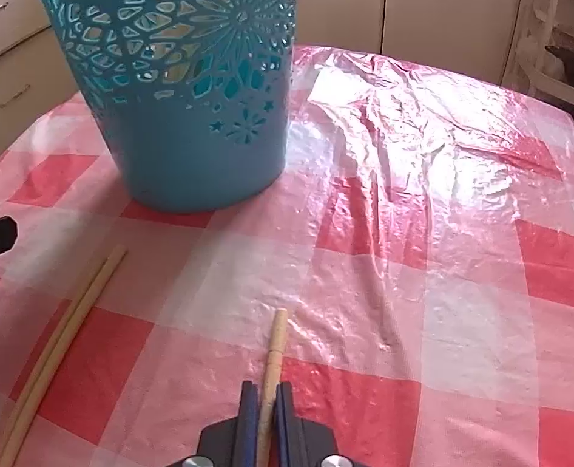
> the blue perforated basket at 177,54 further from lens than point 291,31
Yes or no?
No
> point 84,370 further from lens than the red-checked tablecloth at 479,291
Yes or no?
No
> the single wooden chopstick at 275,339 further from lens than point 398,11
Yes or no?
No
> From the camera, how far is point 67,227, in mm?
189 mm
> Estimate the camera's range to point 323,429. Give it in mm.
91 mm
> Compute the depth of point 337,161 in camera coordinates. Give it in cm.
21.9 cm
